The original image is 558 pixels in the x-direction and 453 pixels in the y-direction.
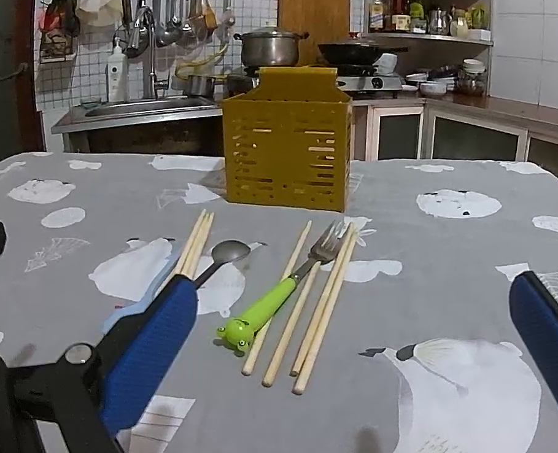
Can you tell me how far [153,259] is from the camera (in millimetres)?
353

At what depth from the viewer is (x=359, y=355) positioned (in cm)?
23.5

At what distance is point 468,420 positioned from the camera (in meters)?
0.172

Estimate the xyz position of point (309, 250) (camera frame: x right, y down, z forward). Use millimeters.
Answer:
(29, 24, 367)

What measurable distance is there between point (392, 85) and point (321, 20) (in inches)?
23.33

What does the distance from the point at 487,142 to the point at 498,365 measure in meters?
1.383

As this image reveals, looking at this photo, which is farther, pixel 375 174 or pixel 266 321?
pixel 375 174

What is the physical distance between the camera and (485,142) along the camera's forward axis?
4.361 ft

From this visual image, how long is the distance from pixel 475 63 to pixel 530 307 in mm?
2111

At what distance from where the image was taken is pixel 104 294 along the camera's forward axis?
0.297 metres

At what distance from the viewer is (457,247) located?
0.349 meters

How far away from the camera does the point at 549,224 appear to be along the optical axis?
36.8 cm

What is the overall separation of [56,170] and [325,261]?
0.517 meters

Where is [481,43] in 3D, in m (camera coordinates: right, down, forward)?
(1.082, -0.981, 1.660)

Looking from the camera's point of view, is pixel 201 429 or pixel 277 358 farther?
pixel 277 358

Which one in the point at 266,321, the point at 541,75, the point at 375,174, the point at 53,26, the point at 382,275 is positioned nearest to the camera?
the point at 266,321

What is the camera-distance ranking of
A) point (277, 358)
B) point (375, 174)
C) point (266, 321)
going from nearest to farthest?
point (277, 358) < point (266, 321) < point (375, 174)

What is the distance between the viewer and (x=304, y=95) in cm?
48.2

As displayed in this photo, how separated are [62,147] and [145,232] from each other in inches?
59.07

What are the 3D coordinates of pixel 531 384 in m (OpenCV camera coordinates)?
(0.147, 0.106, 0.181)

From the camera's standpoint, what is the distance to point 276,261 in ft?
1.152

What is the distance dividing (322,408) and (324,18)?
1.998 metres

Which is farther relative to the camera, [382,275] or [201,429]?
[382,275]
